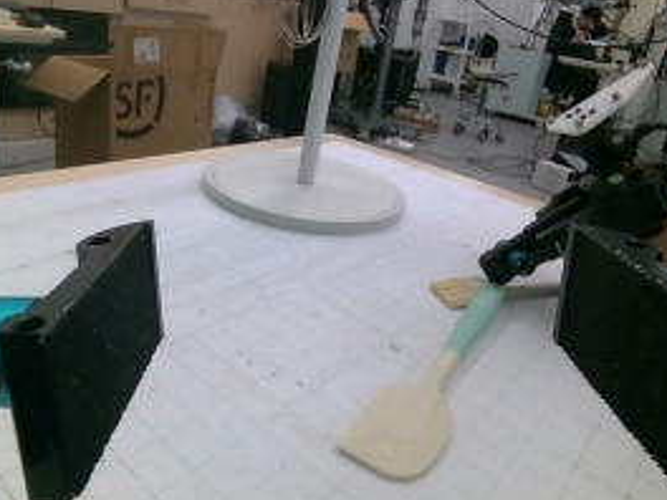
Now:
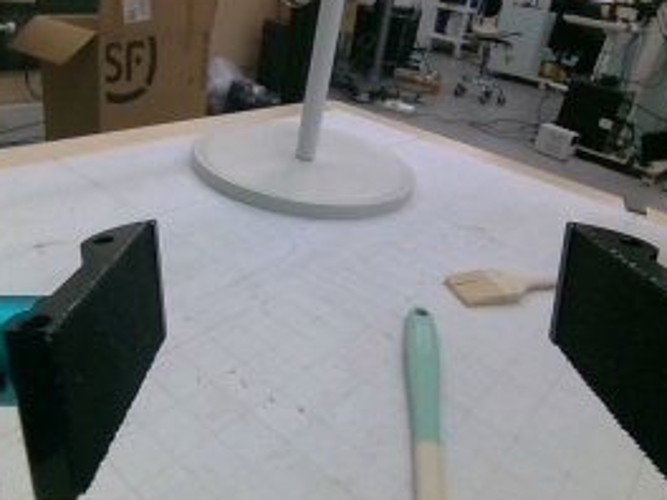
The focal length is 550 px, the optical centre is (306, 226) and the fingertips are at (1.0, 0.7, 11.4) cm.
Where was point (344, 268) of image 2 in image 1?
[340, 275]
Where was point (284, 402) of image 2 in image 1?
[285, 378]
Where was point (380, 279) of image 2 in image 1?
[371, 283]
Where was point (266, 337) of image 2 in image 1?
[270, 327]
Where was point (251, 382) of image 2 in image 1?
[257, 362]
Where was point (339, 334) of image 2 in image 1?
[334, 327]
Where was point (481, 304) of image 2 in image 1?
[462, 306]
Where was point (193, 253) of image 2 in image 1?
[205, 260]
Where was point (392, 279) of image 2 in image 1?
[382, 284]
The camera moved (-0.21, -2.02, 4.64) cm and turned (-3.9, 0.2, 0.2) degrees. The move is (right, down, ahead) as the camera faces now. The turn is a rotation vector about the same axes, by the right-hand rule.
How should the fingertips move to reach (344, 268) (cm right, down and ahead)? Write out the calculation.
Match in image 1: (340, 275)
Lens distortion: small
With the camera's turn undone = (340, 275) rotated by (3.9, -0.2, -0.2) degrees = (338, 237)
Shift in y = 237 - 268 = -31 px
Pixels from centre = 237 - 226 = 11 px
Depth = (focal length × move down - pixels from centre × move ahead) / shift = (550 × (-2.02) - 11 × 4.64) / (-31) = (-1111 - 51.04) / (-31) = -1162.04 / (-31) = 37.5 cm
Right of the camera = (x - centre x) × depth / focal length = (344 - 306) × 37.5 / 550 = 2.6 cm
Down from the camera = (y - centre y) × depth / focal length = (268 - 226) × 37.5 / 550 = 2.9 cm
From the fingertips = (right, down, depth) - fingertips = (2.6, 2.9, 37.5) - (1.0, 0.7, 11.4) = (1.6, 2.2, 26.1) cm
Between the fingers? no
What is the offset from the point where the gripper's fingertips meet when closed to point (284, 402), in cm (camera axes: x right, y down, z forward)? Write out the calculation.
Match in image 1: (285, 378)
Lens distortion: small
With the camera's turn undone = (285, 378) rotated by (3.9, -0.2, -0.2) degrees = (284, 338)
Shift in y = 338 - 402 = -64 px
Pixels from centre = 338 - 226 = 112 px
Depth = (focal length × move down - pixels from centre × move ahead) / shift = (550 × (-2.02) - 112 × 4.64) / (-64) = (-1111 - 519.68) / (-64) = -1630.68 / (-64) = 25.5 cm
Right of the camera = (x - centre x) × depth / focal length = (284 - 306) × 25.5 / 550 = -1.0 cm
Down from the camera = (y - centre y) × depth / focal length = (402 - 226) × 25.5 / 550 = 8.2 cm
From the fingertips = (right, down, depth) - fingertips = (-1.0, 8.2, 25.5) - (1.0, 0.7, 11.4) = (-2.0, 7.5, 14.1) cm
Between the fingers? no
